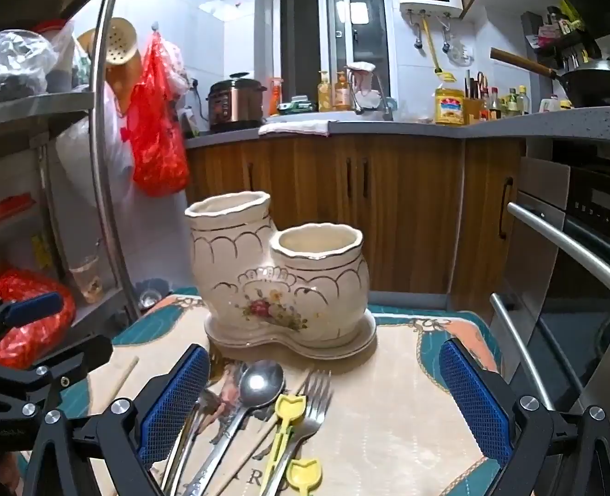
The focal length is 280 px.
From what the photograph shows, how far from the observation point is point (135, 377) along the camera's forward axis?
241 mm

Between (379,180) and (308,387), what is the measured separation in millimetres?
922

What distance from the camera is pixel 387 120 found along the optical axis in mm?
1303

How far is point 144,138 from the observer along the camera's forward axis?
0.827 metres

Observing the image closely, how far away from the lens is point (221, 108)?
114.5 centimetres

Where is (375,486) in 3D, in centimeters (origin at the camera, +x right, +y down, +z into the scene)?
(4.4, 15.7, 13.4)

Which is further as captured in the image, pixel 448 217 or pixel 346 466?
pixel 448 217

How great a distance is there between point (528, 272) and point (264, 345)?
0.503m

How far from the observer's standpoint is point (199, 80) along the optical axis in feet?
4.050

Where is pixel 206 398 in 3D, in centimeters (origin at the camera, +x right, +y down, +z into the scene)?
(-9.1, 13.3, 21.8)

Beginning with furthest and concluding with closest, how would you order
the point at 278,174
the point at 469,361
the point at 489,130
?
the point at 278,174, the point at 489,130, the point at 469,361

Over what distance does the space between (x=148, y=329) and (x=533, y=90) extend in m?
1.622

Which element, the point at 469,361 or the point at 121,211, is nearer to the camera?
the point at 469,361

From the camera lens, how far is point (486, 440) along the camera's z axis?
0.181 ft

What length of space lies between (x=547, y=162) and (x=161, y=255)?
1.318 meters

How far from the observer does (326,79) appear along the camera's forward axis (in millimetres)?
1505

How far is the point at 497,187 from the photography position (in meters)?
0.602

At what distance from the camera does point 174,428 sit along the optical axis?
2.77 inches

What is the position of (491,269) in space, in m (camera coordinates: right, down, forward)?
(0.492, 0.050, 0.633)

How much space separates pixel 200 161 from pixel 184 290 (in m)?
0.929

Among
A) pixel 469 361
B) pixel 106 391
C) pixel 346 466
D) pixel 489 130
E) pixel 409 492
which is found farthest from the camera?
pixel 489 130

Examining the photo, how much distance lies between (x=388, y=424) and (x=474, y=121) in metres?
1.452

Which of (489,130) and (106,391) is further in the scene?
(489,130)
